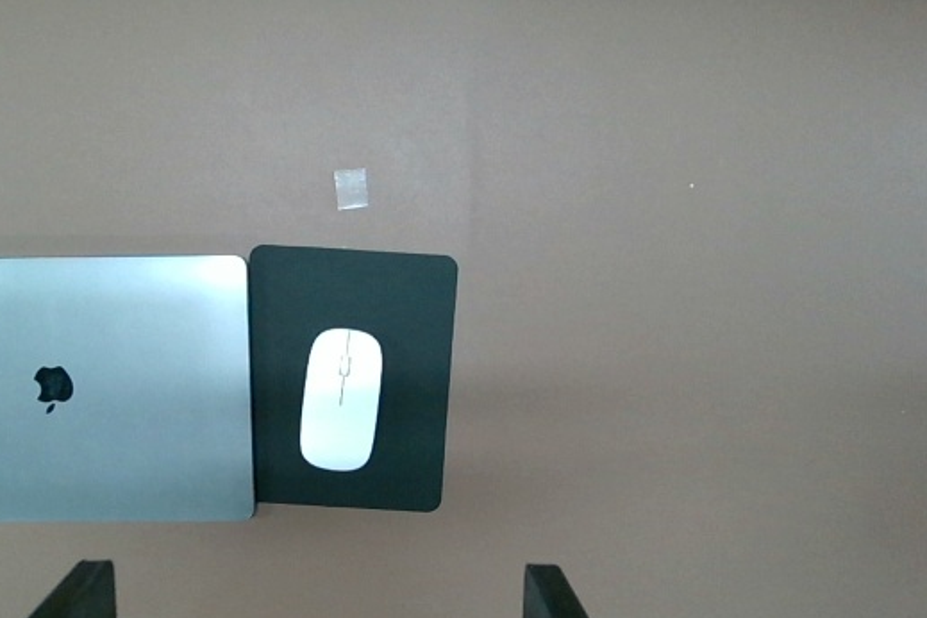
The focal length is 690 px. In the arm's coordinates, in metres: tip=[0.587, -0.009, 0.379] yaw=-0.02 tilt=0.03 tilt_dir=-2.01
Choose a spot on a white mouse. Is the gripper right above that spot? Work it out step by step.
White mouse: at (345, 363)
Going straight down, the gripper lands at: (357, 342)
Gap right in the image ≈ -0.010 m
Gap up in the image ≈ -0.015 m
Image right, in the arm's axes = (cos(yaw), sin(yaw)) = (cos(-0.02), sin(-0.02)) = (1.000, -0.020)
Image up, in the arm's axes = (-sin(yaw), cos(yaw)) = (0.020, 1.000)
Move = gap right × image right + gap up × image up = -0.010 × (1.000, -0.020) + (-0.015) × (0.020, 1.000) = (-0.010, -0.015) m
Target = tip + move = (0.587, -0.009) + (-0.010, -0.015) = (0.577, -0.024) m
Distance to move = √((-0.010)² + (-0.015)²) = 0.018 m
Lined up (within 0.02 m)? 0.018 < 0.02, so yes
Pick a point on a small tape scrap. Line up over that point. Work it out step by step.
Small tape scrap: at (349, 181)
Going straight down, the gripper lands at: (357, 342)
Gap right in the image ≈ -0.004 m
Gap up in the image ≈ 0.124 m
Image right, in the arm's axes = (cos(yaw), sin(yaw)) = (cos(-0.02), sin(-0.02)) = (1.000, -0.020)
Image up, in the arm's axes = (-sin(yaw), cos(yaw)) = (0.020, 1.000)
Move = gap right × image right + gap up × image up = -0.004 × (1.000, -0.020) + 0.124 × (0.020, 1.000) = (-0.002, 0.124) m
Target = tip + move = (0.587, -0.009) + (-0.002, 0.124) = (0.585, 0.115) m
Distance to move = √((-0.002)² + 0.124²) = 0.124 m
Lined up before moving (within 0.02 m)? 0.124 ≥ 0.02, so no
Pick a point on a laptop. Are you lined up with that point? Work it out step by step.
Laptop: at (43, 390)
Going straight down, the gripper lands at: (357, 342)
Gap right in the image ≈ -0.244 m
Gap up in the image ≈ -0.031 m
Image right, in the arm's axes = (cos(yaw), sin(yaw)) = (cos(-0.02), sin(-0.02)) = (1.000, -0.020)
Image up, in the arm's axes = (-sin(yaw), cos(yaw)) = (0.020, 1.000)
Move = gap right × image right + gap up × image up = -0.244 × (1.000, -0.020) + (-0.031) × (0.020, 1.000) = (-0.245, -0.026) m
Target = tip + move = (0.587, -0.009) + (-0.245, -0.026) = (0.342, -0.035) m
Distance to move = √((-0.245)² + (-0.026)²) = 0.246 m
Lined up (within 0.02 m)? 0.246 ≥ 0.02, so no
